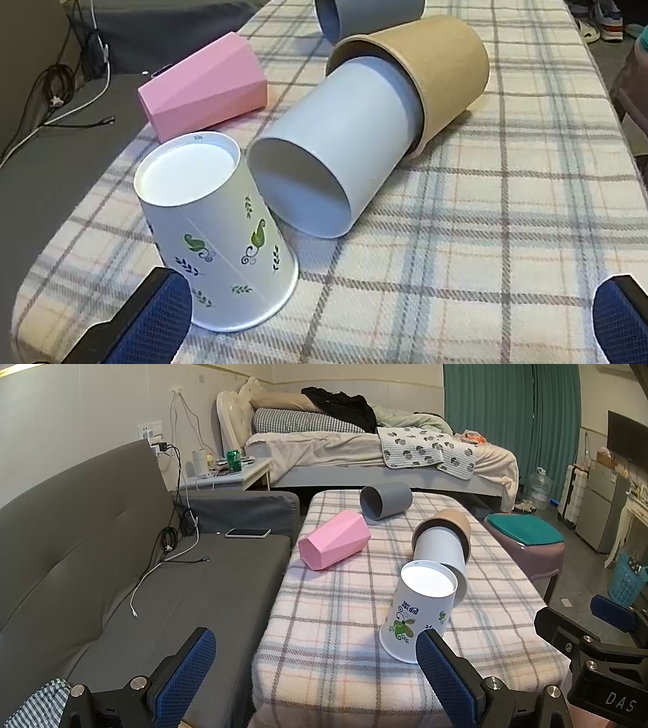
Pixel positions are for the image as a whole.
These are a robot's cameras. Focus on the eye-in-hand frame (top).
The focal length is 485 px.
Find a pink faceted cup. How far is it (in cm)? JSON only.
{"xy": [203, 91], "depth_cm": 34.9}
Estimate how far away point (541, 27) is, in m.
0.501
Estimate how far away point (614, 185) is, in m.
0.288
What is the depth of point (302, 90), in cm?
41.8
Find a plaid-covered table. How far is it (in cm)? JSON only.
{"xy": [435, 314], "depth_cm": 22.4}
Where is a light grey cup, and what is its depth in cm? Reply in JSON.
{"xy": [340, 150], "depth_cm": 24.3}
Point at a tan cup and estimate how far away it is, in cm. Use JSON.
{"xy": [435, 72], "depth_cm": 29.7}
